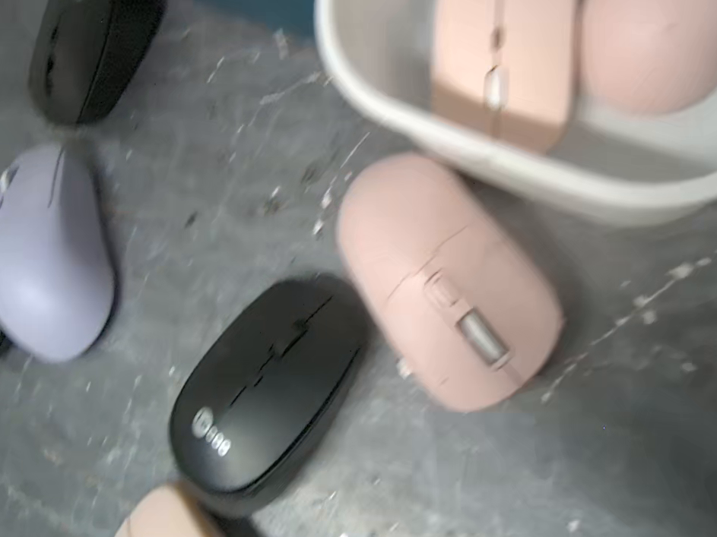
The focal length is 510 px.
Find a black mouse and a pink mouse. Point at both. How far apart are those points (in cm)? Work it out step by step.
Black mouse: pixel (260, 396), depth ≈ 20.2 cm
Pink mouse: pixel (458, 298), depth ≈ 17.9 cm
Offset across the image ≈ 8.5 cm
Depth offset = 20.2 - 17.9 = 2.3 cm
Total distance = √(offset across the image² + depth offset²) = √(8.5² + 2.3²) = 8.8 cm
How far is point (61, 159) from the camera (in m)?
0.27
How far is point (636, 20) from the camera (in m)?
0.18
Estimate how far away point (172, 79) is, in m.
0.28
